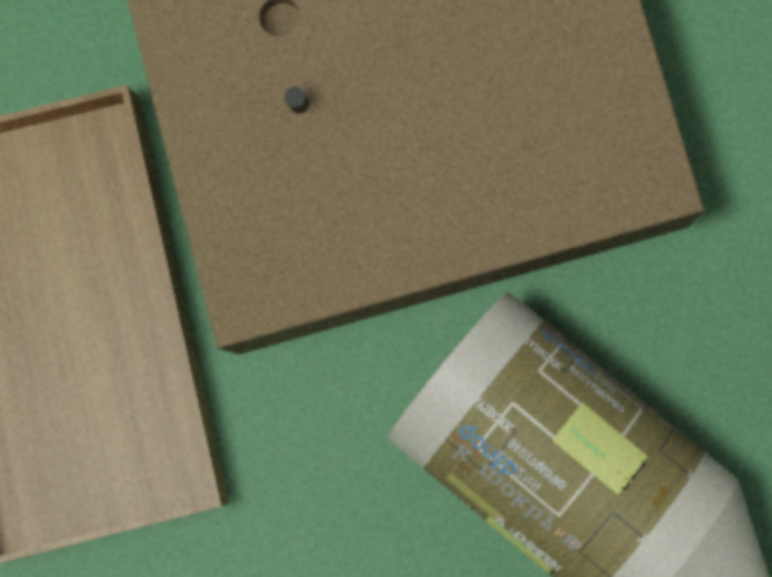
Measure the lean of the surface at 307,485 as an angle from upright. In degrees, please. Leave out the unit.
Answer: 90
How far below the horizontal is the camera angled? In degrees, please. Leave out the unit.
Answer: 84
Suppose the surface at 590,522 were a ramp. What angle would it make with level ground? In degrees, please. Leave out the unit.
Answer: 18
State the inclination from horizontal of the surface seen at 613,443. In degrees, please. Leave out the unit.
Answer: 26
